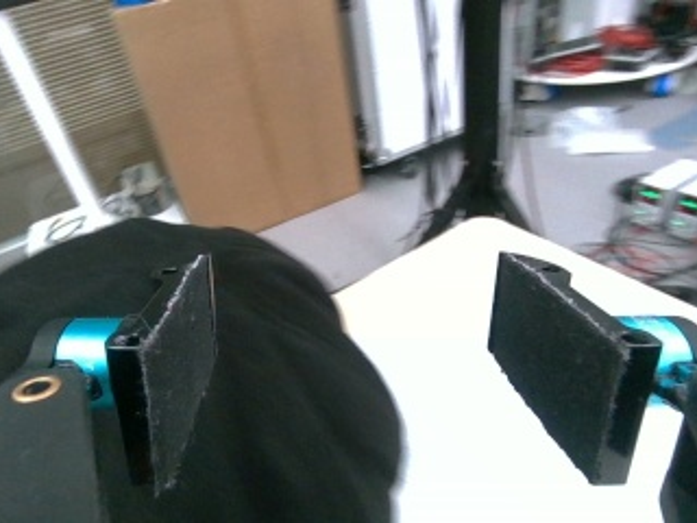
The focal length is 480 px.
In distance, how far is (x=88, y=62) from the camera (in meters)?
1.624

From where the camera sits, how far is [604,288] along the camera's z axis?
0.512 metres

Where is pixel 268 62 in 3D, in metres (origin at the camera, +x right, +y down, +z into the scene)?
(-0.266, -0.664, 1.555)

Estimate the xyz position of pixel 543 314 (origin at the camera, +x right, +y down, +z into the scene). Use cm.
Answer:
(3.8, 1.1, 9.8)

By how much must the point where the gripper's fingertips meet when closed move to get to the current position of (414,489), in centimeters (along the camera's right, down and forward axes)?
(4.9, 16.0, 23.7)

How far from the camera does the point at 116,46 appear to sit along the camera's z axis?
5.394ft

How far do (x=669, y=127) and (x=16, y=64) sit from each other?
245.8 centimetres

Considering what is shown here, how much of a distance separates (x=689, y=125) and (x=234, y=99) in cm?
188.5

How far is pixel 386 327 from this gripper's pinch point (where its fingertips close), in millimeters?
385

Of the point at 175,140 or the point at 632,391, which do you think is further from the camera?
the point at 175,140

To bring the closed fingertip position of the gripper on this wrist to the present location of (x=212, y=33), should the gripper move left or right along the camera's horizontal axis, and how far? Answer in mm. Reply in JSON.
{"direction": "left", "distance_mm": 421}

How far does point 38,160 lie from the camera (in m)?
1.772

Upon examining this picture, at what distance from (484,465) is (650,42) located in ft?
8.819

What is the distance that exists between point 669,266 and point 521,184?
0.641 meters

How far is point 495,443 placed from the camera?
371mm

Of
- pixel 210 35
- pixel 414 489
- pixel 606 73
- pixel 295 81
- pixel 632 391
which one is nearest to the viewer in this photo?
pixel 632 391

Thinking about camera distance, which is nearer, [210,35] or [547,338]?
[547,338]

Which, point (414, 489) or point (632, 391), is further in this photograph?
point (414, 489)

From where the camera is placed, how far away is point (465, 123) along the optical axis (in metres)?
1.284

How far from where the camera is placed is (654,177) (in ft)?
5.100

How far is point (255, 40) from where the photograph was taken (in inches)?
59.16

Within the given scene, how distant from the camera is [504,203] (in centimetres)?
135.5

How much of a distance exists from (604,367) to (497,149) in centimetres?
131.5

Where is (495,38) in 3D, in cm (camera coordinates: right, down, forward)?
(34.2, -52.4, 114.2)

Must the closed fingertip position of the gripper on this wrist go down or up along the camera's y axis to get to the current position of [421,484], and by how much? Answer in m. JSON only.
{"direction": "down", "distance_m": 0.157}

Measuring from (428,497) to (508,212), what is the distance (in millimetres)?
1123

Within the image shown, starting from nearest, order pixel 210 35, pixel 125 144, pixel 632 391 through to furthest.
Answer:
1. pixel 632 391
2. pixel 210 35
3. pixel 125 144
